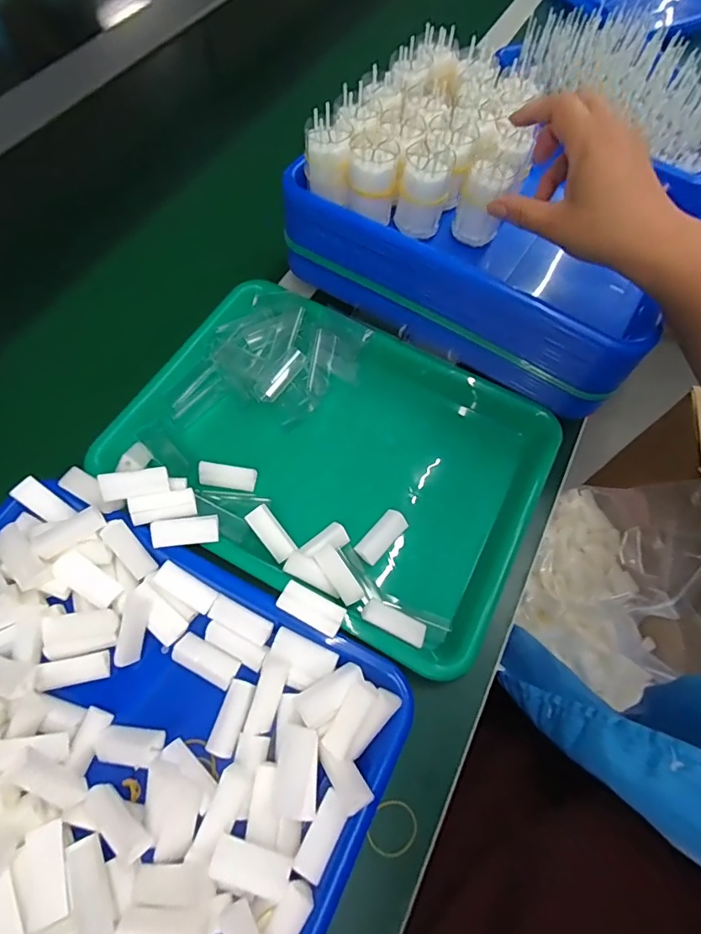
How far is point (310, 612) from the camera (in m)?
0.329
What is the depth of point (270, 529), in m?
0.366
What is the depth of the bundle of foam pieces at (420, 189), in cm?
39.8
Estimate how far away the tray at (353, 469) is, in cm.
41.4
